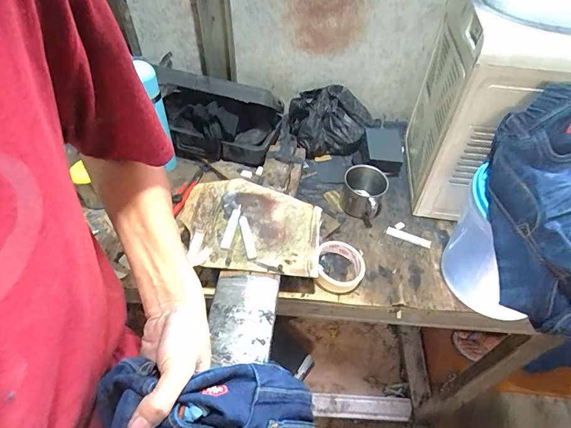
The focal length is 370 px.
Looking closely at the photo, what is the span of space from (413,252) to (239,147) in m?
0.405

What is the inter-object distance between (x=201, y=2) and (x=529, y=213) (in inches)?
31.92

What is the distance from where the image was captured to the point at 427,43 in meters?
0.773

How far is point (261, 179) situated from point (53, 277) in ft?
1.709

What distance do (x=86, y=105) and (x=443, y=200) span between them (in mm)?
633

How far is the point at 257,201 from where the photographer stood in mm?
671

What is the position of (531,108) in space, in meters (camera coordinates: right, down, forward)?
(0.349, -0.150, 0.523)

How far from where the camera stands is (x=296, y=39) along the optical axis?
0.908m

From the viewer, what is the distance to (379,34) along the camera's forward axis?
85.7 centimetres

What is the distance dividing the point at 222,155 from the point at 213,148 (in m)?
0.026

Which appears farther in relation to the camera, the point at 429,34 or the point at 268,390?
the point at 429,34

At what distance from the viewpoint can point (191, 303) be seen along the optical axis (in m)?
0.376

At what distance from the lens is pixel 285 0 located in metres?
0.838

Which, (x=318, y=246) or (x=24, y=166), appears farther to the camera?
(x=318, y=246)

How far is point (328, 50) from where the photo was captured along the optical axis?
3.001 ft

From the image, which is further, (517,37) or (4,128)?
(517,37)

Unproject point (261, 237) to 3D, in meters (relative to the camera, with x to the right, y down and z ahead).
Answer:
(-0.042, 0.040, 0.624)

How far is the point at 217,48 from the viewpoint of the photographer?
937 millimetres

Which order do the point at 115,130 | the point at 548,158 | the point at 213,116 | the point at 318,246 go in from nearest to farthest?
the point at 115,130 → the point at 548,158 → the point at 318,246 → the point at 213,116

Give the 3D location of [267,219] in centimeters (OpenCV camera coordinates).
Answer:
(-3.1, 1.0, 65.3)

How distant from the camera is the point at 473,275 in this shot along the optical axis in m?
0.634

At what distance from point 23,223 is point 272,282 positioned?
396mm

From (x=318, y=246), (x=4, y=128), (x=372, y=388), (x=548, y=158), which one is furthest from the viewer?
(x=372, y=388)
